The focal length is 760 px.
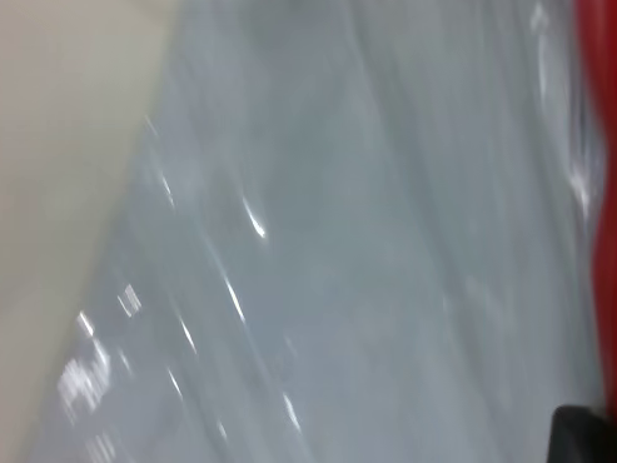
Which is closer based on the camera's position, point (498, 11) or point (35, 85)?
point (498, 11)

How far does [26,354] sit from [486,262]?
0.557 feet

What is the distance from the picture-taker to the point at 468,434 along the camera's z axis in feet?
0.75

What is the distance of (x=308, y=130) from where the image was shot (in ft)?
0.86

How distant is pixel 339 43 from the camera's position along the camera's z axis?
10.34 inches

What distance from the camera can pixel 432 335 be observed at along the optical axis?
236mm

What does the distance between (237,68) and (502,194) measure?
0.344 ft

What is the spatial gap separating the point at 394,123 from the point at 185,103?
7.9cm

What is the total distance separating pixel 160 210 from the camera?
0.28 metres

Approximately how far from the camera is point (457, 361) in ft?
0.76

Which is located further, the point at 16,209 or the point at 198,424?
the point at 16,209

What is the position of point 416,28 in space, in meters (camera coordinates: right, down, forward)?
(0.035, -0.067, 0.254)

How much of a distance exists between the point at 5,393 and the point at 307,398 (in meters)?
0.12

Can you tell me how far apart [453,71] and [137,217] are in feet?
0.40

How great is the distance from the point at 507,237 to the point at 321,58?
89 mm

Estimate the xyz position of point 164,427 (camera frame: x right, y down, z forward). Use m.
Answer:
(-0.049, 0.067, 0.259)

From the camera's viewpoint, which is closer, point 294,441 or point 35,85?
point 294,441

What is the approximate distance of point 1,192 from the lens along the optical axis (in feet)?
0.98

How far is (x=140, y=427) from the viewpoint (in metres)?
0.26

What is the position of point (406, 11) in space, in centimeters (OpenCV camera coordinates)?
(3.2, -7.3, 25.6)

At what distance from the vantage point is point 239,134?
27.0 cm
